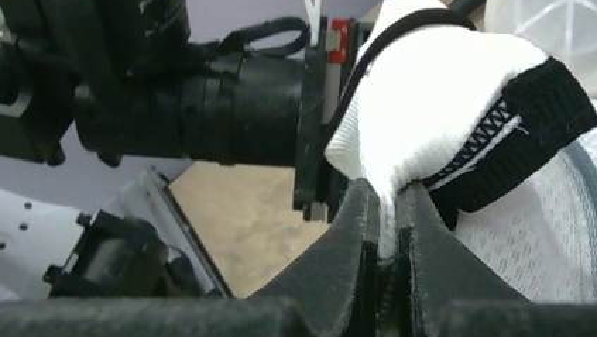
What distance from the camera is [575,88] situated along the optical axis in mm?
128

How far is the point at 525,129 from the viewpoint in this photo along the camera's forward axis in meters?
0.129

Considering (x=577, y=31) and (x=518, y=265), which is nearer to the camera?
(x=518, y=265)

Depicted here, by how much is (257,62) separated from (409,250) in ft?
0.705

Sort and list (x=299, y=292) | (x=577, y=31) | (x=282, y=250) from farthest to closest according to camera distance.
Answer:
(x=282, y=250) > (x=577, y=31) > (x=299, y=292)

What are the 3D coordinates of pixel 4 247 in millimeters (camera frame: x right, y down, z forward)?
(-202, 54, 469)

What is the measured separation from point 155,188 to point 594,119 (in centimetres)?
69.9

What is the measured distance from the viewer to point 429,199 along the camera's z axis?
0.407 feet

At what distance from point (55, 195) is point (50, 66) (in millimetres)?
532

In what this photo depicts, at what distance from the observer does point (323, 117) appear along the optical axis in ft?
0.935

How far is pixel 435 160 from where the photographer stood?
131 millimetres

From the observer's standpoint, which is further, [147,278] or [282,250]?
[282,250]

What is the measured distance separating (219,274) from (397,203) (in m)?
0.523

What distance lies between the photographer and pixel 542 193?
147 mm

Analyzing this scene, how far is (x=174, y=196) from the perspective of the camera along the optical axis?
76.9 centimetres

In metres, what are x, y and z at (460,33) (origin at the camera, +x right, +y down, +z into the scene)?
(0.039, -0.032, 0.141)

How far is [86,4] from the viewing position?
23.9cm

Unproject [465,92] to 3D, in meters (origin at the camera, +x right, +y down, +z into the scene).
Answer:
(0.037, -0.017, 0.131)

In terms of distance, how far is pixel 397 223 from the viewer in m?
0.113

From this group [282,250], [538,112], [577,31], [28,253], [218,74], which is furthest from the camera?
[282,250]

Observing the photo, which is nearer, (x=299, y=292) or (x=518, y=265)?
(x=299, y=292)

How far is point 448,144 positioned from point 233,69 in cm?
18.2

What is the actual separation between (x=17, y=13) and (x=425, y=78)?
20.0 cm
